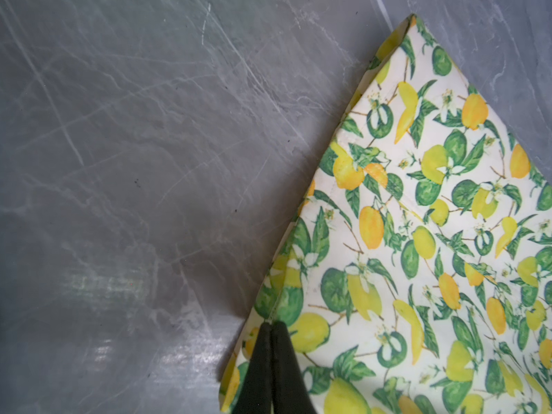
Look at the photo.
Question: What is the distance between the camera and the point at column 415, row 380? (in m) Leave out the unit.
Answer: 0.139

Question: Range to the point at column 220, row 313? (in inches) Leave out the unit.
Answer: 5.2

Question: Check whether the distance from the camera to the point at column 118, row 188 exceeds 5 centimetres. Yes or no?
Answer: Yes.

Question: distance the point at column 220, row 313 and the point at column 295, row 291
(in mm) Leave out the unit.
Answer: 47

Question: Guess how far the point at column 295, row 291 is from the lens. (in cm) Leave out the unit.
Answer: 11.5

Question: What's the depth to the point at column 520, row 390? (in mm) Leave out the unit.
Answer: 171

